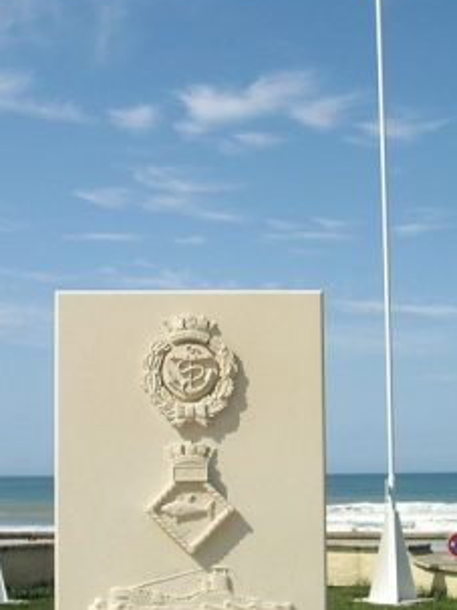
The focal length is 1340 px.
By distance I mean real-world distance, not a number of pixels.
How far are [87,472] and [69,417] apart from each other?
31 centimetres

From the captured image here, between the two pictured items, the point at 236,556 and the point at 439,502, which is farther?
the point at 439,502

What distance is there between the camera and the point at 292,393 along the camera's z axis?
24.0 ft

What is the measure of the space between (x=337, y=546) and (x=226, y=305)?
12.0m

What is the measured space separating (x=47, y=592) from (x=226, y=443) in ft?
33.6

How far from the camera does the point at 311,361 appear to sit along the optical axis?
732 cm

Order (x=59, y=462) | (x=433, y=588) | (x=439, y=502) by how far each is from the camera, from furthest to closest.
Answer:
(x=439, y=502) > (x=433, y=588) > (x=59, y=462)

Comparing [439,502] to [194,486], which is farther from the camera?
[439,502]

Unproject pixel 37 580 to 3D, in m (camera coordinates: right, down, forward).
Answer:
(-2.59, 3.73, 17.98)

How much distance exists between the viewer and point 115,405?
7.25m

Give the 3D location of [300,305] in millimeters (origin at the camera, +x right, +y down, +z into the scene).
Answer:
(398, 2, 7374)

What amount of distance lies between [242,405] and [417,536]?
55.3 ft

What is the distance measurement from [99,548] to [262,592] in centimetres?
92

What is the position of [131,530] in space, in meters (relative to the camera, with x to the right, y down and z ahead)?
(-0.52, 1.22, 7.21)

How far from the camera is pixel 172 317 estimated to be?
7295 millimetres

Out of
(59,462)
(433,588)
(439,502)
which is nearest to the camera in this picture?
(59,462)

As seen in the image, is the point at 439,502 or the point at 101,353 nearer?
the point at 101,353

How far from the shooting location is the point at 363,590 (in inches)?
671

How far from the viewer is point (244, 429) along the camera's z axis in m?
7.28

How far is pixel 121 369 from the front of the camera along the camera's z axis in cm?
727

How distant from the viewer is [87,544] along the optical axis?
719 centimetres

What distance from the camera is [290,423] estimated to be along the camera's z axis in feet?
23.9

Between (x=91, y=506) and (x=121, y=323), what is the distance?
1006mm
